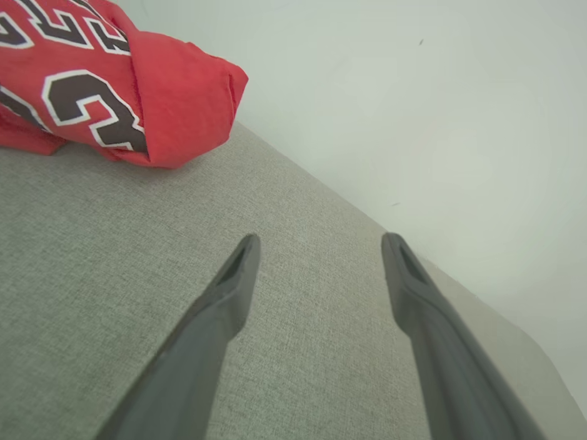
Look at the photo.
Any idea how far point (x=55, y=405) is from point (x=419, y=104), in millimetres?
610 millimetres.
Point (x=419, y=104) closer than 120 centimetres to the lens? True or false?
True.
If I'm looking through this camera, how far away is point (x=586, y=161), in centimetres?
54.3 centimetres.
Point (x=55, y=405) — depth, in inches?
5.2 inches.
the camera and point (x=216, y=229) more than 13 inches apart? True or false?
False.
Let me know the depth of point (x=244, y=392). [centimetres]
17.5 centimetres.
